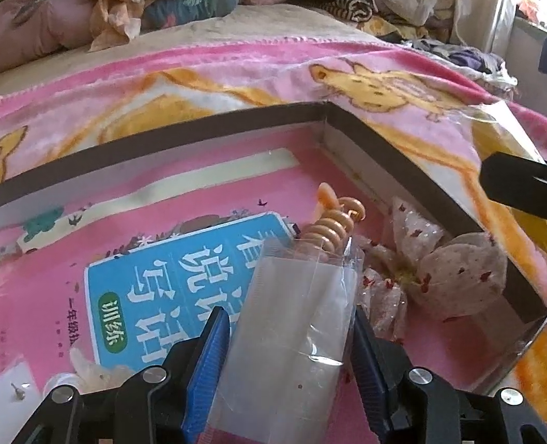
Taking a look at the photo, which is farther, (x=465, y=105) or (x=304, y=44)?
(x=304, y=44)

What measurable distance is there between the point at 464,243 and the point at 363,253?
50 millimetres

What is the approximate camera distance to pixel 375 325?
0.120 meters

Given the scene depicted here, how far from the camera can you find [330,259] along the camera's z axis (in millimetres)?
124

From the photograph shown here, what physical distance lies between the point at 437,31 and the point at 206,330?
1800 millimetres

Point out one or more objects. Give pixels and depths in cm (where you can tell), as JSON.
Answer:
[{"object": "blue-covered booklet", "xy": [161, 280], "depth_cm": 15.7}, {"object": "pale fabric flower", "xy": [451, 271], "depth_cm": 11.8}, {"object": "clear plastic sleeve", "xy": [286, 333]}, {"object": "orange coiled ornament", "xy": [333, 225], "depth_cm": 15.8}, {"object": "small white card", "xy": [9, 387]}]

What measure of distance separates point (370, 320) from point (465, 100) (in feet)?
1.374

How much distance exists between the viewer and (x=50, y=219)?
19.1 cm

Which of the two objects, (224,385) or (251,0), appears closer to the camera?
(224,385)

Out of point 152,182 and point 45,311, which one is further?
point 152,182

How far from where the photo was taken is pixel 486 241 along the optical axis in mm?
117

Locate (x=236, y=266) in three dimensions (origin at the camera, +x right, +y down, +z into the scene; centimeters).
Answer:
(-2.0, 2.3, 16.7)

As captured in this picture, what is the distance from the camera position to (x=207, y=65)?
1.352ft

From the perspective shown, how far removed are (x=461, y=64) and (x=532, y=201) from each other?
4.405 feet

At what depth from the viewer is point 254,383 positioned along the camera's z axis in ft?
0.310

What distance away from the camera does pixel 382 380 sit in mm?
73

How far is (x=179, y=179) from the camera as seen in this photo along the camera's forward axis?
22.0cm

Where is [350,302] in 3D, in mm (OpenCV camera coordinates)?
(28, 29, 111)
